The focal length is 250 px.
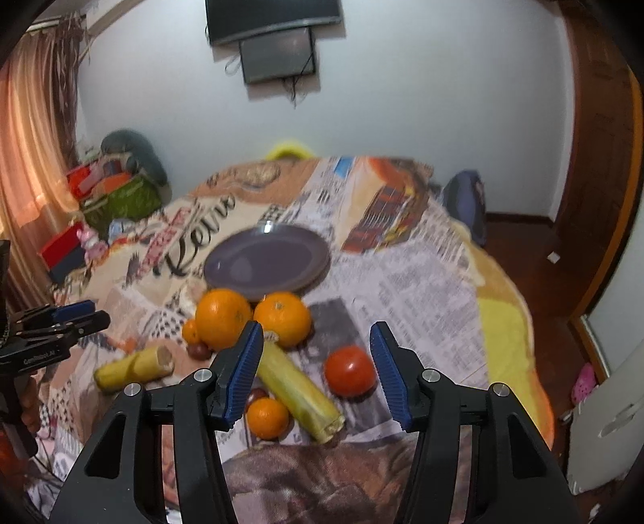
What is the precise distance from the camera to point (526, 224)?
56.38 inches

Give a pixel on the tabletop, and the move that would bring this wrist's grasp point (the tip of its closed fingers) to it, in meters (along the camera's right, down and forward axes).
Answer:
[423,290], offset (0.140, -0.005, 0.173)

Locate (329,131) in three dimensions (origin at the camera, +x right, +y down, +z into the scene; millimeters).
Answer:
(83, -758, 1253)

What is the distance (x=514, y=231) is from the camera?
4.526 ft

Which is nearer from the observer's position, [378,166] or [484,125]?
[378,166]

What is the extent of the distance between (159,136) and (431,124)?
1706 millimetres

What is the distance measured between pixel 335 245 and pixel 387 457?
1.022 ft

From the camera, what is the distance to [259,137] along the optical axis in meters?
1.291

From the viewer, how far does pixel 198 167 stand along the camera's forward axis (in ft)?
4.624

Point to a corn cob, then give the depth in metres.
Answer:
(298, 393), 0.185 metres

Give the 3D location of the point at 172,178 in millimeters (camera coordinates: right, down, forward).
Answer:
(-989, -611, 1449)

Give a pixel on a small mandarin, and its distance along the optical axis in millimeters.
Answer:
(190, 331), 255 millimeters

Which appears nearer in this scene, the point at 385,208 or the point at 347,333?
the point at 347,333

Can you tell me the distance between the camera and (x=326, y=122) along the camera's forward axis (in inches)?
48.16

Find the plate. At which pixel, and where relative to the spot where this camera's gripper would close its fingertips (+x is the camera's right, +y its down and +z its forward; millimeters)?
(267, 258), offset (-76, -50, 257)

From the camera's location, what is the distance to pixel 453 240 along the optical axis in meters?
0.374

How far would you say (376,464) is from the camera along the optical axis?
0.156 metres

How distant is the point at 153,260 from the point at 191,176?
1296 millimetres

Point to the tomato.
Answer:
(349, 371)

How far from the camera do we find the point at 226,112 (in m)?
1.193

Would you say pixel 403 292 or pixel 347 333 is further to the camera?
pixel 403 292

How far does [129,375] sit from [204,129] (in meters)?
1.499
